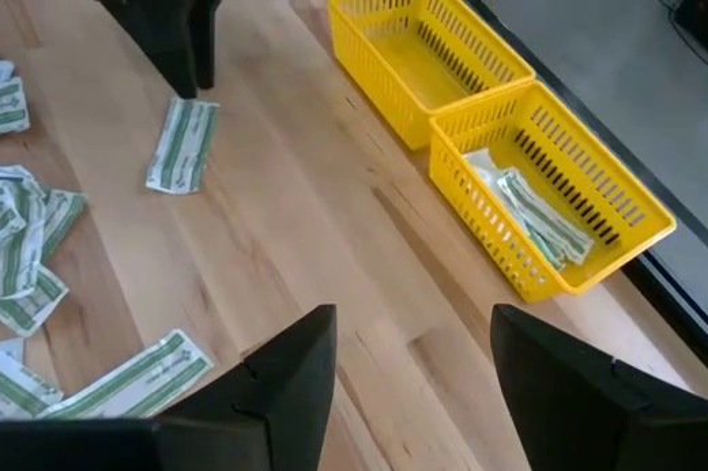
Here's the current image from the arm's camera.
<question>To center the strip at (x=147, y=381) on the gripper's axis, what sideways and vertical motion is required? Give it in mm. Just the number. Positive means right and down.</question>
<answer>(-138, 98)</answer>
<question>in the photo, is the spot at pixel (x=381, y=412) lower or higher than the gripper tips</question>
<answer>Lower</answer>
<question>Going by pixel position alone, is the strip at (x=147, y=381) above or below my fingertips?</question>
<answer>Below</answer>
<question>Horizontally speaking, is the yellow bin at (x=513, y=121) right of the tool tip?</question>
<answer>Yes</answer>
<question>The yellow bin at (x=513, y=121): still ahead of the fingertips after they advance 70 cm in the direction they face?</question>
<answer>No</answer>
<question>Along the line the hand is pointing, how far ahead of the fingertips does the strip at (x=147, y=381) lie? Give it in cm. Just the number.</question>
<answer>10.3</answer>
